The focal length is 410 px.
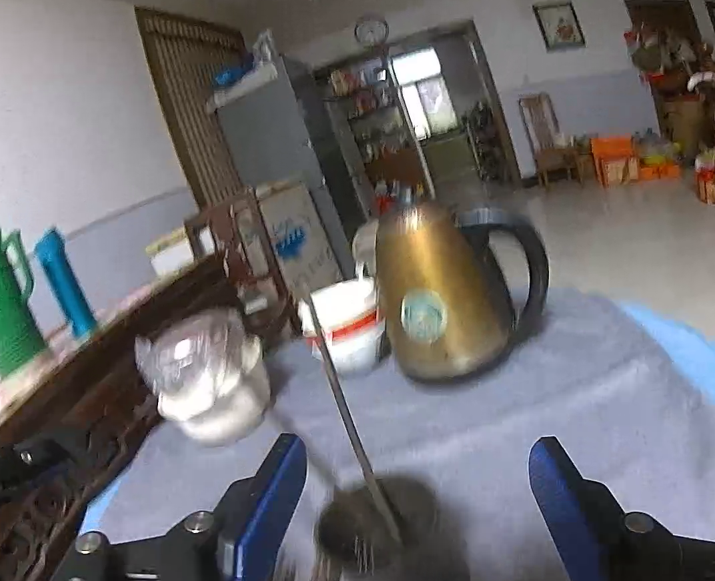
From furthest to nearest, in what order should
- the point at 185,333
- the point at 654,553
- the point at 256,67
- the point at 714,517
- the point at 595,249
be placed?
the point at 256,67 > the point at 595,249 > the point at 185,333 > the point at 714,517 > the point at 654,553

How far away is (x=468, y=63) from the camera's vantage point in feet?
13.177

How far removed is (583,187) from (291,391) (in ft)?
12.708

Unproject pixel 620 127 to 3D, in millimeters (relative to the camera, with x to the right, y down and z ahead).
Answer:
(2846, -1926, 3646)

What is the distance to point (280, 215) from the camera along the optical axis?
2.212m

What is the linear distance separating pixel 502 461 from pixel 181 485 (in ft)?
1.357

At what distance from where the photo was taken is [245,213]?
5.512ft

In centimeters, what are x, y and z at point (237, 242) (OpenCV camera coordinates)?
(-50.5, -20.5, 166.2)

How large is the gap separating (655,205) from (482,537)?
10.437 feet

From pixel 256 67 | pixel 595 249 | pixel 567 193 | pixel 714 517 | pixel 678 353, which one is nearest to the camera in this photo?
pixel 714 517

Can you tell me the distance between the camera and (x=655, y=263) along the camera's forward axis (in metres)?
1.701

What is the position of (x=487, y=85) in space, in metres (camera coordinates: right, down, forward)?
(1.336, -2.286, 3.946)

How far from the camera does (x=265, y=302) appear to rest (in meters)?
1.705

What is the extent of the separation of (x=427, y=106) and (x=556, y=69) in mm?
1547

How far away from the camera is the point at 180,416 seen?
1.651 ft

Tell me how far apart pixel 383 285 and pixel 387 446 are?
0.606 ft

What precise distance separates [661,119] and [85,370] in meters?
5.306

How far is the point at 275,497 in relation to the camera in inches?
3.45

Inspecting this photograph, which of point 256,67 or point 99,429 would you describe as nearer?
point 99,429

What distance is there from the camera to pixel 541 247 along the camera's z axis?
0.422 metres

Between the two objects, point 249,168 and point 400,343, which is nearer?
point 400,343

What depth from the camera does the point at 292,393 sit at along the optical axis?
0.599 metres

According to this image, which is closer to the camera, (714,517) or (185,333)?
(714,517)
